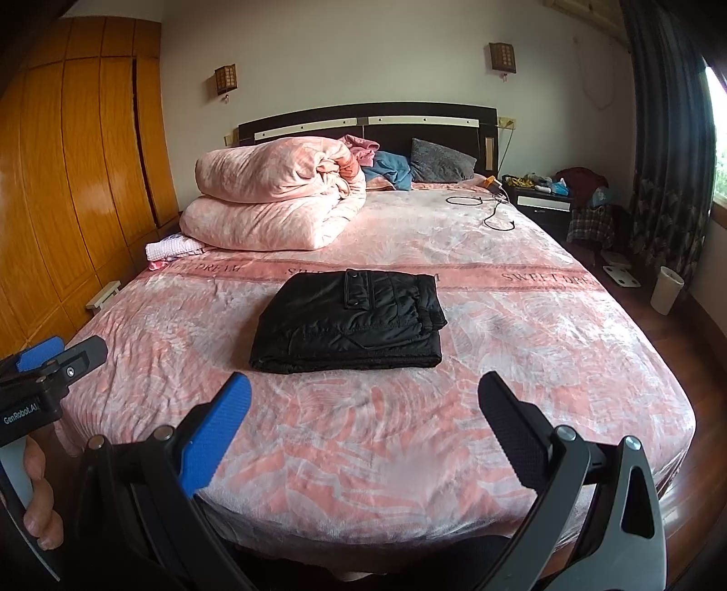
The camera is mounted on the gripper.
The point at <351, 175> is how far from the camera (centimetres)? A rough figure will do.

108

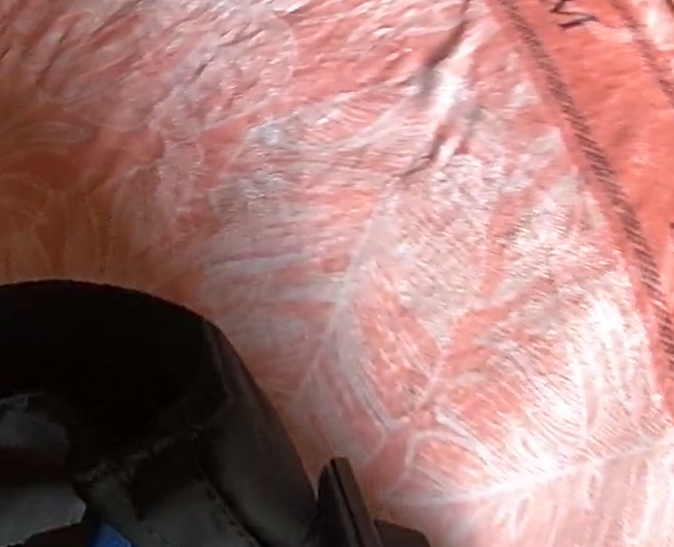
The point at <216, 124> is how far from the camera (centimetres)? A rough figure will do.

43

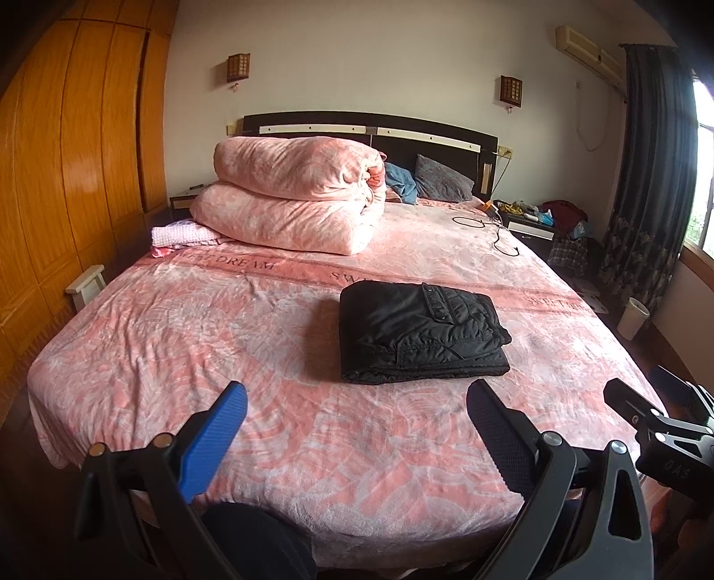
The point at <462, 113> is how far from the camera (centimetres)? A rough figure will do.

161

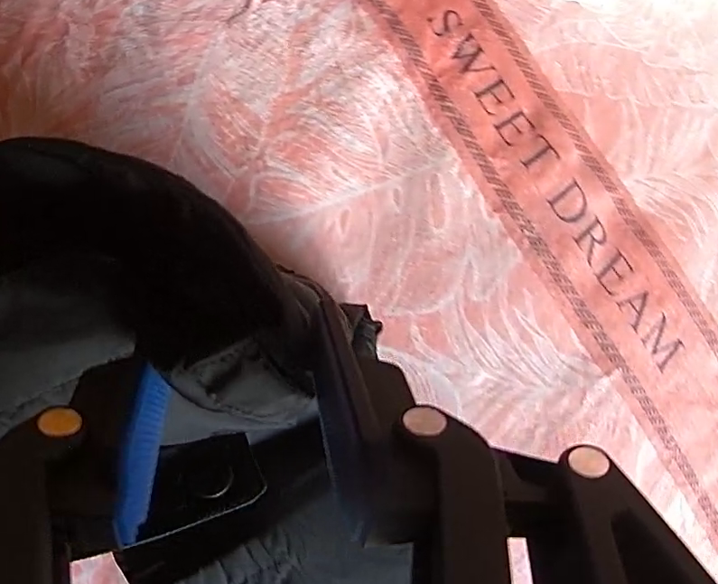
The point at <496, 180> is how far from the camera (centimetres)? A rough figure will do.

48

